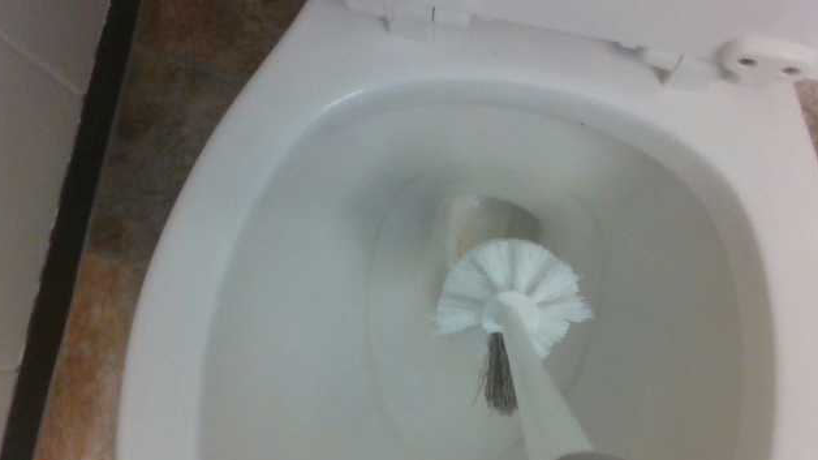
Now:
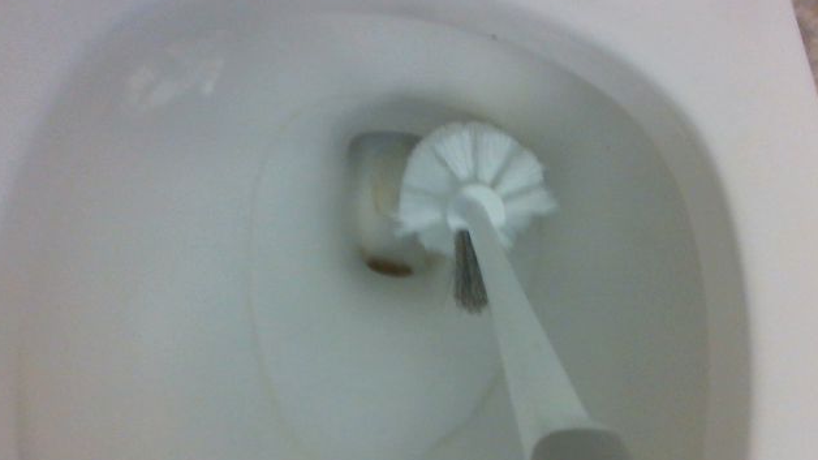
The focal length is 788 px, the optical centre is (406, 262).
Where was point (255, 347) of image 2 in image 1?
[372, 359]
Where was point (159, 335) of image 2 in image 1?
[307, 342]
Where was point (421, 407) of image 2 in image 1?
[504, 415]
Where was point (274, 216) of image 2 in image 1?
[389, 256]
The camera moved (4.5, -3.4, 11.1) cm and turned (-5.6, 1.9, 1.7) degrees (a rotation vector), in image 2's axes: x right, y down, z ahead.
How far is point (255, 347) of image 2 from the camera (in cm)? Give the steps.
Match in image 1: (372, 359)
Lens distortion: small
With the camera's turn undone = (372, 359) rotated by (5.6, -1.9, -1.7) degrees = (348, 283)
Shift in x = 348 - 255 = 93 px
Pixels from centre = 348 - 406 = -58 px
Depth = (focal length · move right - pixels from centre · move ahead) / shift = (788 · 4.5 - (-58) · 11.1) / 93 = (3546 - (-643.8)) / 93 = 4189.8 / 93 = 45.1 cm
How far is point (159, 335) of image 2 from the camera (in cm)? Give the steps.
Match in image 1: (307, 342)
Lens distortion: small
With the camera's turn undone = (307, 342) rotated by (5.6, -1.9, -1.7) degrees = (282, 268)
Shift in x = 282 - 159 = 123 px
Pixels from centre = 282 - 406 = -124 px
Depth = (focal length · move right - pixels from centre · move ahead) / shift = (788 · 4.5 - (-124) · 11.1) / 123 = (3546 - (-1376.4)) / 123 = 4922.4 / 123 = 40.0 cm
